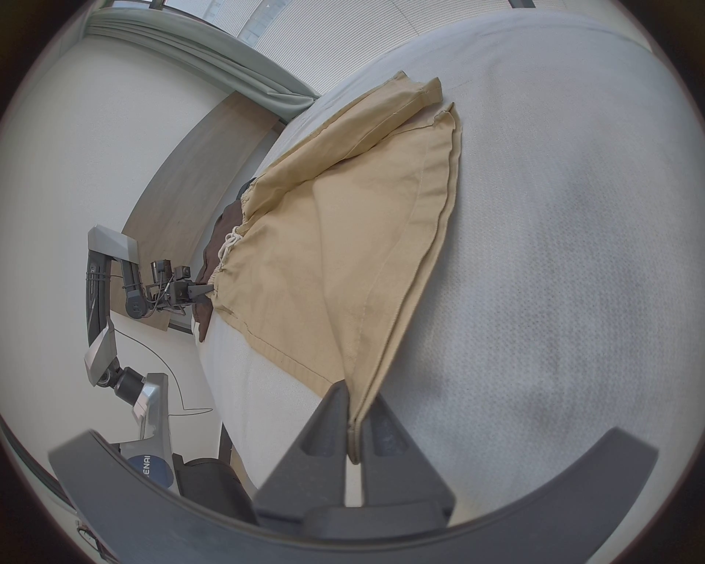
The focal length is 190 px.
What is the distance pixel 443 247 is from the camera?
0.093m

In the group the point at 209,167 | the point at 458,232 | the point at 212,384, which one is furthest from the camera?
the point at 209,167

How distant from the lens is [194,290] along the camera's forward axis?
1.145 feet

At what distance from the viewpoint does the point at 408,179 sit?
0.118 meters

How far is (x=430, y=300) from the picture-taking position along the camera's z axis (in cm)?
9.0

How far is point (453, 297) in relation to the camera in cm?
8.3

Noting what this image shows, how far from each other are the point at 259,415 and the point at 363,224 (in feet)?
0.639

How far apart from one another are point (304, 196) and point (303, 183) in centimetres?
3.6

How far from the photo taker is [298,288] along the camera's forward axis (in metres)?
0.162

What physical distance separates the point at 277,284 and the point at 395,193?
5.32 inches

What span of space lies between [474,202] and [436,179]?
0.097ft

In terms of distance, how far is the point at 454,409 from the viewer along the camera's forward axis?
65mm

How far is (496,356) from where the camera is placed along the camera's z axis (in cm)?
6.2

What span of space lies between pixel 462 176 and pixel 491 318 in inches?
3.46

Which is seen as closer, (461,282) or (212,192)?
(461,282)

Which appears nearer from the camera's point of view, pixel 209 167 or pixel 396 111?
pixel 396 111

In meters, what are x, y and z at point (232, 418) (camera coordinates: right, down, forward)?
(-0.152, 0.175, 0.189)

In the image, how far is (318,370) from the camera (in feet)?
0.389

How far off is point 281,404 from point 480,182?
21.2 cm

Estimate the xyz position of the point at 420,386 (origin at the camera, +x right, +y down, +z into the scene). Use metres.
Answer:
(0.033, 0.048, 0.078)

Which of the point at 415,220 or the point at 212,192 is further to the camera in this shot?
the point at 212,192

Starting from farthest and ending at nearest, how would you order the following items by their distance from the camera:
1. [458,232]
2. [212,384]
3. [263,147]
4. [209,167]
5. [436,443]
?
[263,147], [209,167], [212,384], [458,232], [436,443]

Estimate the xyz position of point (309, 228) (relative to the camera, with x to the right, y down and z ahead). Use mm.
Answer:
(-40, -54, 184)
